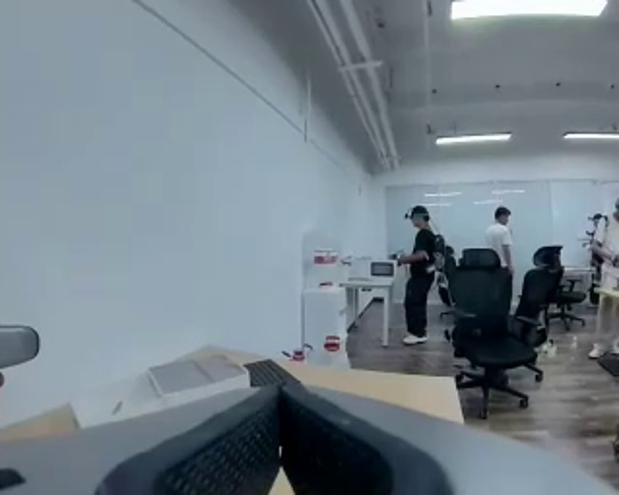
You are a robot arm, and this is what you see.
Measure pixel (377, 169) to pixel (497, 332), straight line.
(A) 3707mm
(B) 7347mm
A
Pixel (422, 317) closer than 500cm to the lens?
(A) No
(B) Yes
B
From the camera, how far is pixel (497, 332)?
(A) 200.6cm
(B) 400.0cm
A
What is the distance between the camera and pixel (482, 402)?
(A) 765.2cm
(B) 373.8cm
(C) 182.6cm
C
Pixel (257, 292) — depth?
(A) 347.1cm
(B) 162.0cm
B
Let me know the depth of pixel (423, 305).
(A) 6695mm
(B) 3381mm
B
